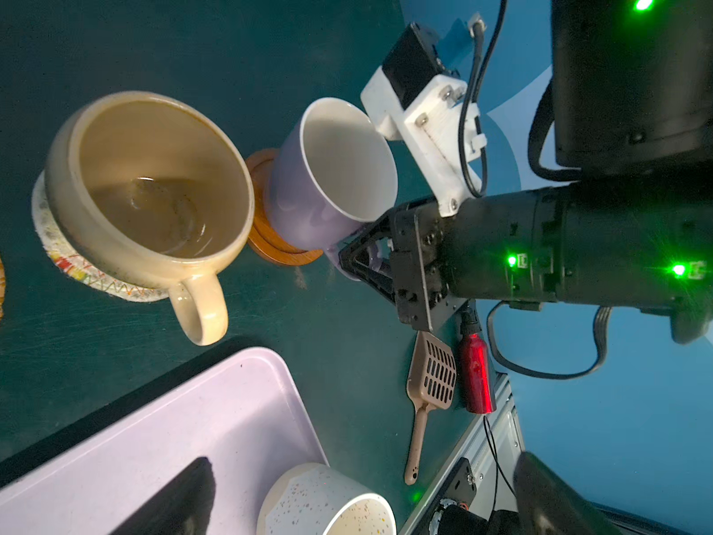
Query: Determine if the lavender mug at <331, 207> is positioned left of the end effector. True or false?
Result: True.
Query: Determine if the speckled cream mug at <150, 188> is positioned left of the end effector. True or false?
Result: True.
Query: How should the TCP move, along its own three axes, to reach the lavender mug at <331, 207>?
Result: Left by 2.0 cm / up by 4.4 cm / forward by 15.4 cm.
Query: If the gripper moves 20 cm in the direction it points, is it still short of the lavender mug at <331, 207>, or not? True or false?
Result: False.
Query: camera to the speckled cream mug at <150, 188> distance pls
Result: 22.5 cm.
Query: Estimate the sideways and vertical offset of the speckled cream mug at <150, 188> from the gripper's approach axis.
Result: Left by 15.7 cm / up by 5.4 cm.
